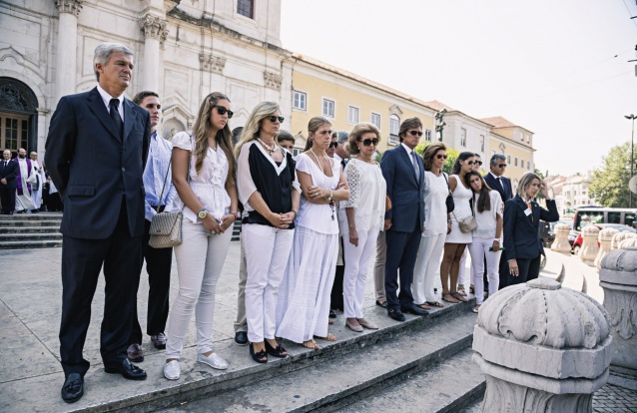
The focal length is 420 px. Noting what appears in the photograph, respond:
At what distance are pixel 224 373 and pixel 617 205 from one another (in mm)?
66810

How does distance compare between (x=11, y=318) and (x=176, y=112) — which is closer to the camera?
(x=11, y=318)

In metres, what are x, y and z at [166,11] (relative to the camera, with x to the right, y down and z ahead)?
(-7.20, -9.23, 19.67)

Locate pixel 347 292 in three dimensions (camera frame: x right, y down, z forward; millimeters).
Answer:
(314, 922, 4441)

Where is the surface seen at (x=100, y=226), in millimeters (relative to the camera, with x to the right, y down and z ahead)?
(-1433, 134, 2732)

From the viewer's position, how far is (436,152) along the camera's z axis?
5.50m

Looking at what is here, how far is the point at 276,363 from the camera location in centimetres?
340

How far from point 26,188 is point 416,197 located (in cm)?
1300

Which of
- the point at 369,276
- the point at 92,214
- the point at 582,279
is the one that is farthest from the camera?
the point at 582,279

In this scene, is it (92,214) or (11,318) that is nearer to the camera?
(92,214)

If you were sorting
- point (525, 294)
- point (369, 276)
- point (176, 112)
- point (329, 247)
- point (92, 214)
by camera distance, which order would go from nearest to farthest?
point (525, 294)
point (92, 214)
point (329, 247)
point (369, 276)
point (176, 112)

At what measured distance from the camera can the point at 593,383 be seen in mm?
2117

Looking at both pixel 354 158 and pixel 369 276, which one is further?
pixel 369 276

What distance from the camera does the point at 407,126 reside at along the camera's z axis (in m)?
5.20

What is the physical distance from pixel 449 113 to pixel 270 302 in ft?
160

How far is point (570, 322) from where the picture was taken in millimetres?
2129

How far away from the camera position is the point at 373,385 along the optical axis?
3.58 meters

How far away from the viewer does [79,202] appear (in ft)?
8.93

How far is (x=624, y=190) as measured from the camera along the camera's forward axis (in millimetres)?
55031

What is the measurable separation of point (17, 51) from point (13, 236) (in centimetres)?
918

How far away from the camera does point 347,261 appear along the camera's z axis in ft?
14.8

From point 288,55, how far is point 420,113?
69.4 ft

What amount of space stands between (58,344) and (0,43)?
1645 cm
